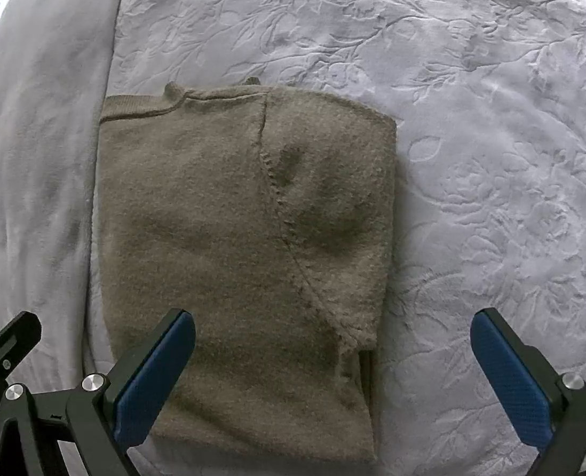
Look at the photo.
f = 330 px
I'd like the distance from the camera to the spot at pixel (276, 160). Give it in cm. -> about 20.2 cm
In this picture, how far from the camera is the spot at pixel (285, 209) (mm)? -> about 200 mm
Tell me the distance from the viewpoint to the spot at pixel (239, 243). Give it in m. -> about 0.207 m
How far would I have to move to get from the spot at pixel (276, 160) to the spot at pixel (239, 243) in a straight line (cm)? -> about 5.7 cm
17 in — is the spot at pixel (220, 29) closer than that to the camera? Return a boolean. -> true
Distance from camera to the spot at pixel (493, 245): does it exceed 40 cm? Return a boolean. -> false
